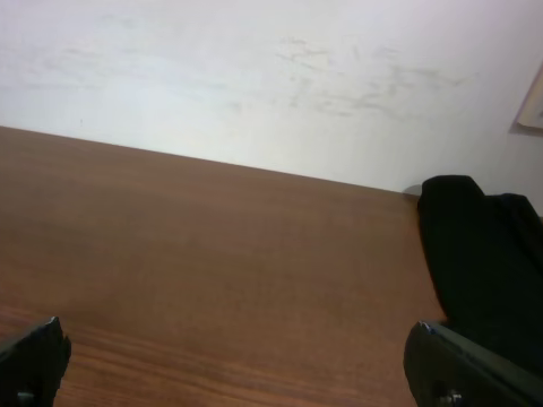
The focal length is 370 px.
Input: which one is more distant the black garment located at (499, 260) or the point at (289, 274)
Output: the black garment located at (499, 260)
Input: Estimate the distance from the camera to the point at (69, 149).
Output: about 22 inches
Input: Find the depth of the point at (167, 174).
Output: about 22 inches
